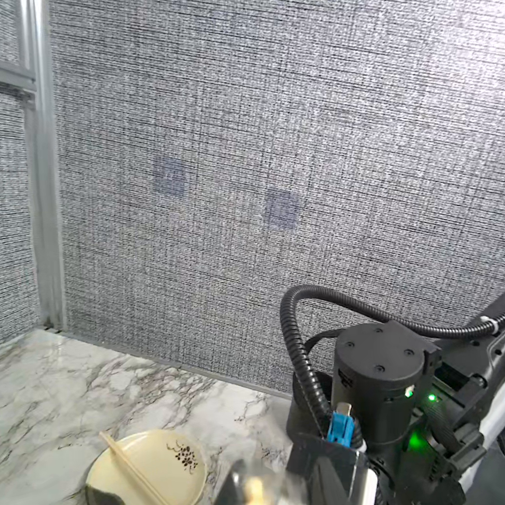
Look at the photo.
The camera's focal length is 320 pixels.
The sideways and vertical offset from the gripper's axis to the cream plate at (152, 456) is 17.7 cm left and 32.5 cm down.
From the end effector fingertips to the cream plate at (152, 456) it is 44.9 cm.
